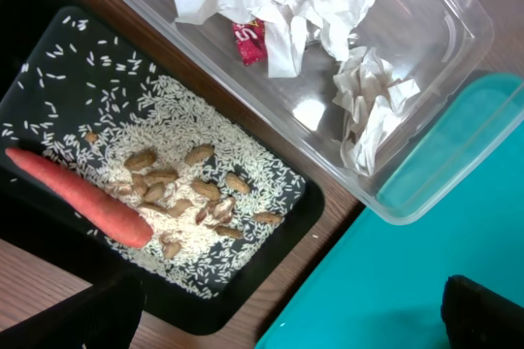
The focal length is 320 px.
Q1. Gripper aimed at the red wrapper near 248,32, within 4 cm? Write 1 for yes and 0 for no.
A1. 0

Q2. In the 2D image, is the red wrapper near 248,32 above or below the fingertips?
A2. In the 2D image, the red wrapper near 248,32 is above the fingertips.

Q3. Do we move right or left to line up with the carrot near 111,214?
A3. With the gripper as reference, the carrot near 111,214 sits to the left.

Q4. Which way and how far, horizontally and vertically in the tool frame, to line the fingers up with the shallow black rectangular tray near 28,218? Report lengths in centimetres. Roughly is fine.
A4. The in-plane displacement from the gripper axis to the shallow black rectangular tray near 28,218 amounts to 23 cm left and 8 cm down.

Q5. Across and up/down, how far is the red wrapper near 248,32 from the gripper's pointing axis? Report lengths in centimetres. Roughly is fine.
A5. In the gripper frame, pointing the fingers straight at the red wrapper near 248,32 calls for a shift of 3 cm left and 7 cm up.

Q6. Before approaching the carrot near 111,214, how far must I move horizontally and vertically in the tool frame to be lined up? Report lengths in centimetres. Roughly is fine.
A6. The alignment correction needed for the carrot near 111,214 in the gripper's own frame is 16 cm left and 8 cm down.

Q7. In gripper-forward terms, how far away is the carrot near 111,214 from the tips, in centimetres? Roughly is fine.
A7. The gripper's remaining advance to be level with the carrot near 111,214 is 15 cm.

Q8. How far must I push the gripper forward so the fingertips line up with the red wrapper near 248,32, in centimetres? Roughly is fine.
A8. In the gripper's forward direction, the gap from the tips to the red wrapper near 248,32 measures 18 cm.

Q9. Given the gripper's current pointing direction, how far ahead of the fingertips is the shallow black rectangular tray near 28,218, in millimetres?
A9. The gripper's remaining advance to be level with the shallow black rectangular tray near 28,218 is 156 mm.

